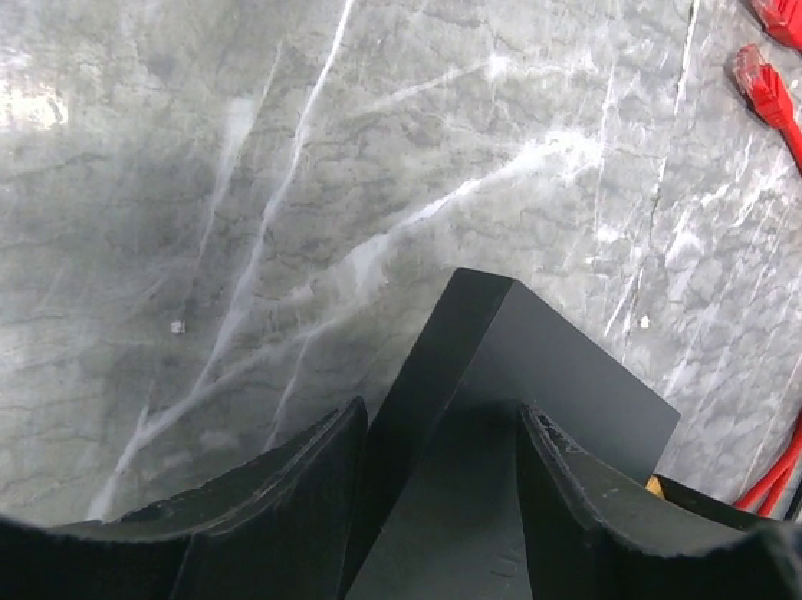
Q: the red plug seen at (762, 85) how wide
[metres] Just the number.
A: 0.015
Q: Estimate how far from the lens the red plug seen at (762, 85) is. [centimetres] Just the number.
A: 21.2
